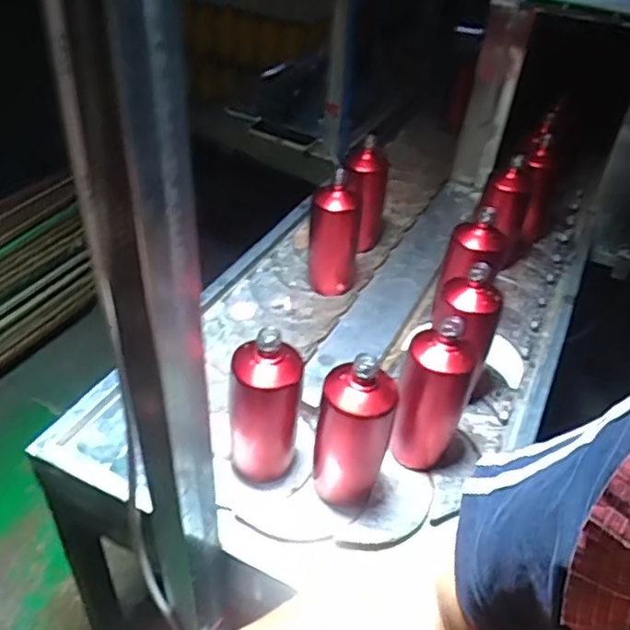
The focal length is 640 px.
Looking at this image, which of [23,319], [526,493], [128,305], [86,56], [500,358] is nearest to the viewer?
[526,493]

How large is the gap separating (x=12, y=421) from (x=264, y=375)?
4.069ft

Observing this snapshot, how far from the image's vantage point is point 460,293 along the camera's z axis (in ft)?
2.687

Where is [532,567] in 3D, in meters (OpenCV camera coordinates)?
(0.092, 0.107, 0.272)

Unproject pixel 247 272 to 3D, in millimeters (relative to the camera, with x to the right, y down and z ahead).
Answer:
(-116, -73, 1098)

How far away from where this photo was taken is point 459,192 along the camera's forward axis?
1.416 meters

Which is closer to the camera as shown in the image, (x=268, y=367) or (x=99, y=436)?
(x=268, y=367)

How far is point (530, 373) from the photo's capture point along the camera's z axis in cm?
98.1

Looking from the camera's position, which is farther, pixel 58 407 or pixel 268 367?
pixel 58 407

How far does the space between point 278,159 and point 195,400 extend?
1.204m

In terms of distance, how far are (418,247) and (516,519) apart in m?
0.947

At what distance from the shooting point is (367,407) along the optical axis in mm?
649

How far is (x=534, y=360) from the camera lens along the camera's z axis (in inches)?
39.50

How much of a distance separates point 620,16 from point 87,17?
117.1 cm

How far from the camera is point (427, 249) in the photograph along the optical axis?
1218mm

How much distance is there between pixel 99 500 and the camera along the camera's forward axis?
758 mm

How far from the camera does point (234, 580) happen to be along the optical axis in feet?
2.333

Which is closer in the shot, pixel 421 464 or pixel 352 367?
pixel 352 367

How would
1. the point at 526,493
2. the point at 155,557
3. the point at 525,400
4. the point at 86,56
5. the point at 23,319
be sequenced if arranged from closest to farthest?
1. the point at 526,493
2. the point at 86,56
3. the point at 155,557
4. the point at 525,400
5. the point at 23,319

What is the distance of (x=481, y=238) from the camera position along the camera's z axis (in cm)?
93.6

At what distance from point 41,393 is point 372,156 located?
3.718 feet

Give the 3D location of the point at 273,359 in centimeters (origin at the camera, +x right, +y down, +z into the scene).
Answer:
(-4.4, 4.7, 68.1)

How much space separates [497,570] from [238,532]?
18.54 inches
